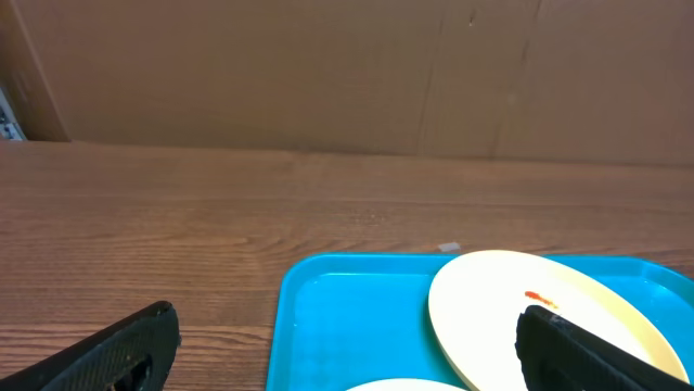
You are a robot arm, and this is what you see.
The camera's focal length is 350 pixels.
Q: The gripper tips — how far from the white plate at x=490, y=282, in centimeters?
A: Around 28.5cm
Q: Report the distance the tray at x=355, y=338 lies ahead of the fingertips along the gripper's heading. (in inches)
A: Around 5.3in
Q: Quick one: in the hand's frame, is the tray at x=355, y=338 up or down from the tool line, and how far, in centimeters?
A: Down 15.5cm
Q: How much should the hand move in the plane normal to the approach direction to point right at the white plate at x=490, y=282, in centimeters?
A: Right 13.8cm, down 15.2cm
